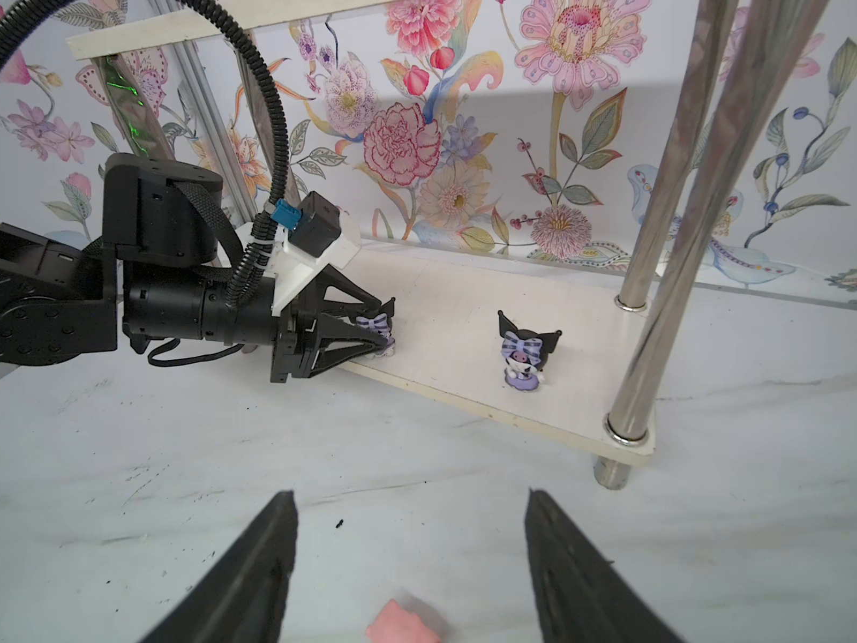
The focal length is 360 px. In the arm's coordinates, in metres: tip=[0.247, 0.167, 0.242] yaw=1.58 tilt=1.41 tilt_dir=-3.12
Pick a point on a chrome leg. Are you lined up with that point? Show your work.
Chrome leg: at (783, 21)
Where the gripper would land, going straight down: below the image
Gap right in the image ≈ 0.149 m
Gap up in the image ≈ 0.113 m
Image right, in the arm's axes = (cos(yaw), sin(yaw)) = (cos(1.58), sin(1.58)) = (-0.009, 1.000)
Image up, in the arm's axes = (-sin(yaw), cos(yaw)) = (-1.000, -0.009)
Move = gap right × image right + gap up × image up = 0.149 × (-0.009, 1.000) + 0.113 × (-1.000, -0.009) = (-0.114, 0.148) m
Target = tip + move = (0.247, 0.167) + (-0.114, 0.148) = (0.133, 0.315) m
Length of the move = √((-0.114)² + 0.148²) = 0.187 m
Lined up (within 0.02 m)? 0.187 ≥ 0.02, so no
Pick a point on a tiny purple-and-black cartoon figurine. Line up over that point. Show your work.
Tiny purple-and-black cartoon figurine: at (526, 351)
Where the gripper would land, going straight down: below the image
Gap right in the image ≈ 0.084 m
Gap up in the image ≈ 0.162 m
Image right, in the arm's axes = (cos(yaw), sin(yaw)) = (cos(1.58), sin(1.58)) = (-0.009, 1.000)
Image up, in the arm's axes = (-sin(yaw), cos(yaw)) = (-1.000, -0.009)
Move = gap right × image right + gap up × image up = 0.084 × (-0.009, 1.000) + 0.162 × (-1.000, -0.009) = (-0.163, 0.083) m
Target = tip + move = (0.247, 0.167) + (-0.163, 0.083) = (0.084, 0.250) m
Length of the move = √((-0.163)² + 0.083²) = 0.183 m
Already lined up (within 0.02 m)? 0.183 ≥ 0.02, so no
